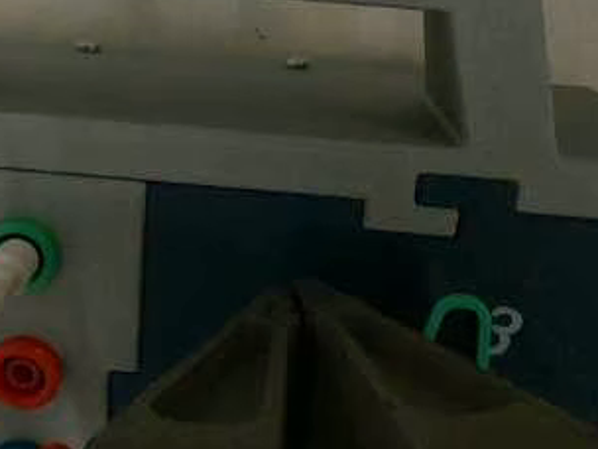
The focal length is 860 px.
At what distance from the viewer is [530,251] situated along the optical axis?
0.489ft

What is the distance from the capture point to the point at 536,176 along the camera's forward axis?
145 mm

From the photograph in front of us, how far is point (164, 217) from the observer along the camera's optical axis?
0.146 metres

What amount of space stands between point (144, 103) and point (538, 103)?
2.68 inches

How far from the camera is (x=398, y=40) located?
22.2 centimetres

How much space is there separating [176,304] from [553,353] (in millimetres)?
68

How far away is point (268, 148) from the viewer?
0.466 feet

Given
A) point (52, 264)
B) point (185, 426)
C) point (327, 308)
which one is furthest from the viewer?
point (52, 264)

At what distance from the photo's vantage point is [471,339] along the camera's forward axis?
0.505 ft

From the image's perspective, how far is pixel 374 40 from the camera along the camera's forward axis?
22.2 centimetres

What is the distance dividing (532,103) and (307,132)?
0.120 feet

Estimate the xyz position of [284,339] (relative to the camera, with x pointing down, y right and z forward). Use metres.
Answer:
(0.015, -0.002, 0.113)

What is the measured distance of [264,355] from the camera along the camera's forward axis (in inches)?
4.25

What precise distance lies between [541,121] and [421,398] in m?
0.063

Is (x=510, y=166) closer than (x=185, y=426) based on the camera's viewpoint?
No

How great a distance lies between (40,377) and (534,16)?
0.348 feet

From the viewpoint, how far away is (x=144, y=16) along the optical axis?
21.9 centimetres

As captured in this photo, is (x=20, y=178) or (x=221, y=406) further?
(x=20, y=178)

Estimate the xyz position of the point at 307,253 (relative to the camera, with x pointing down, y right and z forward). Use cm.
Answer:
(0.5, 0.1, 14.9)

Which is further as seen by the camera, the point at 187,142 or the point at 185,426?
the point at 187,142

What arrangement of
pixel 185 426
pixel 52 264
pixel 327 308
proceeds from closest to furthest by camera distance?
pixel 185 426
pixel 327 308
pixel 52 264

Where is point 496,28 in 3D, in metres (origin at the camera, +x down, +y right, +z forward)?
(-0.031, 0.031, 0.136)
